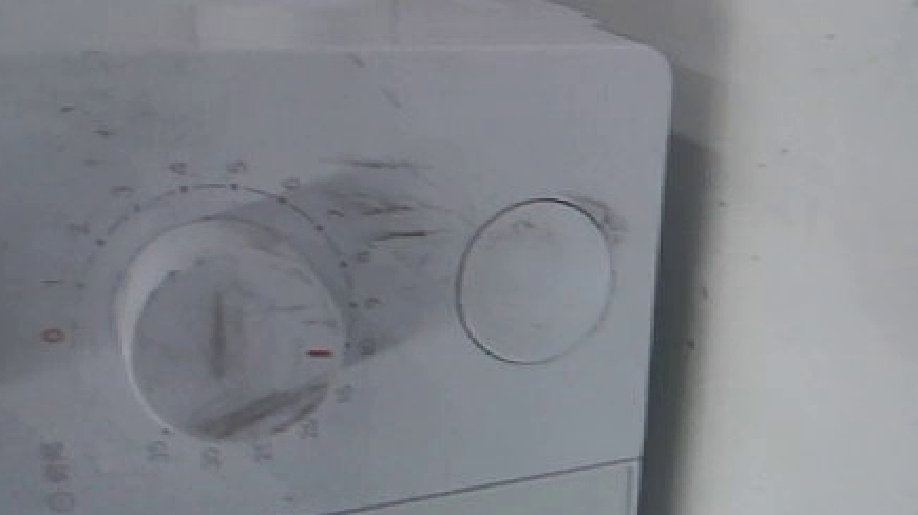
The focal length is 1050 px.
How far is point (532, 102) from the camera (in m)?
0.200
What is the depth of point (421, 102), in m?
0.192
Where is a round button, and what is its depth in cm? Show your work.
Pixel: (534, 279)
Edges: (533, 199), (533, 364)
Apparent span = 364 − 199 = 165 px
Actual span ≈ 3.5 cm
Depth = focal length × actual span / apparent span = 1050 × 3.5 / 165 = 22.3 cm
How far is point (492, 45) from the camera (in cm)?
19.5
